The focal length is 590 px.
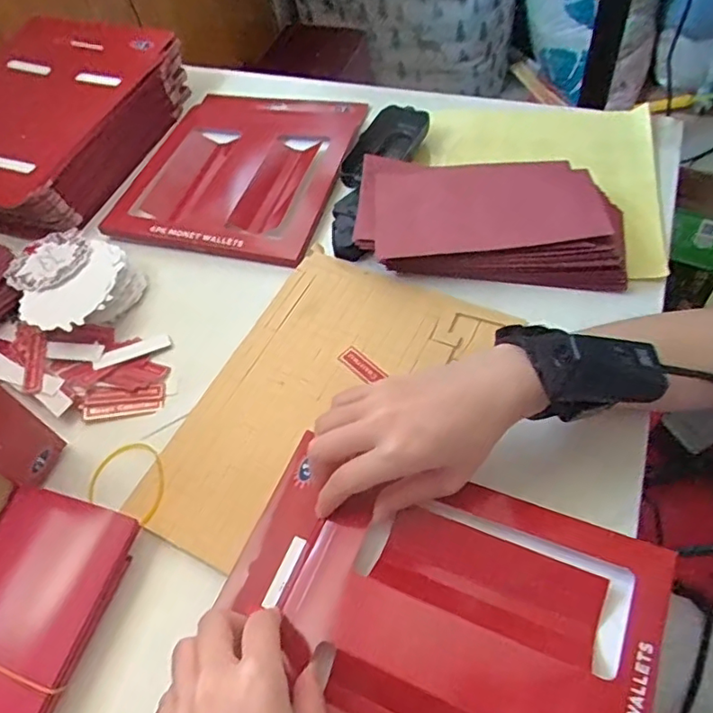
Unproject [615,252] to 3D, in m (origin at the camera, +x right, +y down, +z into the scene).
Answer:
(0.195, -0.078, 0.442)

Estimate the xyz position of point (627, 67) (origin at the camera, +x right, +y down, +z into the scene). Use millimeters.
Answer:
(587, -626, 1273)

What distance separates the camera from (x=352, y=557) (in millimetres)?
346

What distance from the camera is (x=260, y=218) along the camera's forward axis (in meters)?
0.626

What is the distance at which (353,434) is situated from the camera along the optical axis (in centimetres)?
34.0

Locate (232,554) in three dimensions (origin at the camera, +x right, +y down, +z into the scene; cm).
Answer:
(-7.9, 12.6, 37.4)

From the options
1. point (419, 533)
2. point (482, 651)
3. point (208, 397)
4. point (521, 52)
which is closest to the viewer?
point (482, 651)

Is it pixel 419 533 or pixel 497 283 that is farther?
pixel 497 283

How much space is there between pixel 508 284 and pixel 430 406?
18.0 centimetres

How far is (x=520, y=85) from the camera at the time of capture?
1.429 meters

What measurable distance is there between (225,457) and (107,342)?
0.482ft

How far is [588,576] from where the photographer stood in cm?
32.8

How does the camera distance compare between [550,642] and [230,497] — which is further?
[230,497]

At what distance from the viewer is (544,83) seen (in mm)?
1417

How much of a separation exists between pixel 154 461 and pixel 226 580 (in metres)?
0.102

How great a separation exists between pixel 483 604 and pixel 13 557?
0.285 meters

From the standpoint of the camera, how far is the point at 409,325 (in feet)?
1.487

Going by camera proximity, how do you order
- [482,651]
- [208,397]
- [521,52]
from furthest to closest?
[521,52] > [208,397] > [482,651]

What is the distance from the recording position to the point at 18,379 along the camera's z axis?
0.453 metres

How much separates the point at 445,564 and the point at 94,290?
13.35 inches

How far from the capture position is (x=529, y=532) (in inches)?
13.59

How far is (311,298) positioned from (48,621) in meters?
0.283

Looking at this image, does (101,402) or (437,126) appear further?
(437,126)
